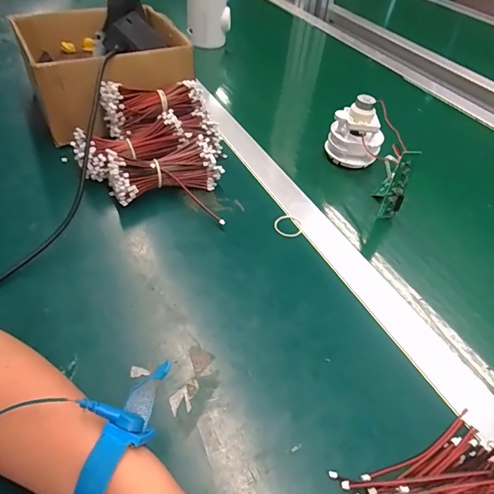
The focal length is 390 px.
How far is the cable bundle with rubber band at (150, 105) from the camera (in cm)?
49.6
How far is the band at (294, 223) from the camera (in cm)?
44.1
